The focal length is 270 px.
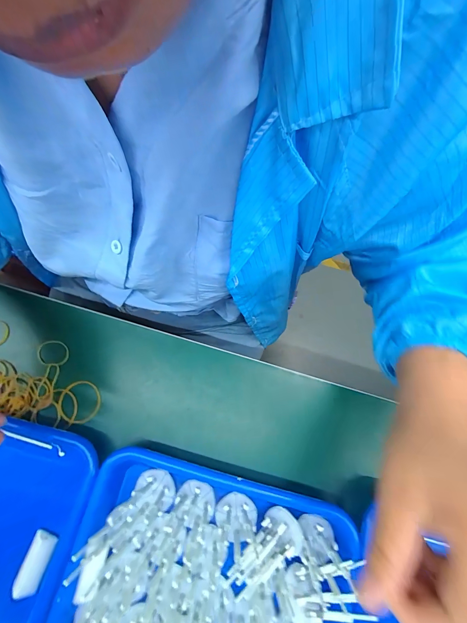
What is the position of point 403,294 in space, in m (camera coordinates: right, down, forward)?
(0.153, -0.015, 0.239)

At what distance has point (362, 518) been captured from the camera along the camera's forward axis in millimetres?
249

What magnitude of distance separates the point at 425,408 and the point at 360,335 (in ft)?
3.04

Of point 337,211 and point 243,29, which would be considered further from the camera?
point 337,211

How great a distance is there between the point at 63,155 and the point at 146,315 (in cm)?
23.5

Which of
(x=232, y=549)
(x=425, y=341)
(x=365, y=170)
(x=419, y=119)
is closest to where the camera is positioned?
(x=419, y=119)

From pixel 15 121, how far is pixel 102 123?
65mm

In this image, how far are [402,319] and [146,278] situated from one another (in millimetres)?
231

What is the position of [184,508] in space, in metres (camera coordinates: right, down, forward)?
(-0.047, 0.188, 0.255)

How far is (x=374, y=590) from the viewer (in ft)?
0.48

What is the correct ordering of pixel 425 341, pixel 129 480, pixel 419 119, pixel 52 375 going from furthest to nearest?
pixel 52 375
pixel 129 480
pixel 425 341
pixel 419 119

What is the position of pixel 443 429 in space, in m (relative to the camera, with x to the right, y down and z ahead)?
(0.132, 0.074, 0.167)

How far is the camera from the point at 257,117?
148 mm

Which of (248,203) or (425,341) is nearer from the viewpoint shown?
(248,203)

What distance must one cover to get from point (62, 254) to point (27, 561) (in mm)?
288

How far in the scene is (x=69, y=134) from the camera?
18.9 centimetres

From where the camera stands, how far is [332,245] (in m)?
0.23

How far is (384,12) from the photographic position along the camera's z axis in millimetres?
110

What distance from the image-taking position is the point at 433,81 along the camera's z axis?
4.91 inches

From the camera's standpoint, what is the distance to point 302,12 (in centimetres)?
10.9

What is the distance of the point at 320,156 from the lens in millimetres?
161

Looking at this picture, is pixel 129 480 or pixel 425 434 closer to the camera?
pixel 425 434

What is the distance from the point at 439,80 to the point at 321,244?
12.7 cm
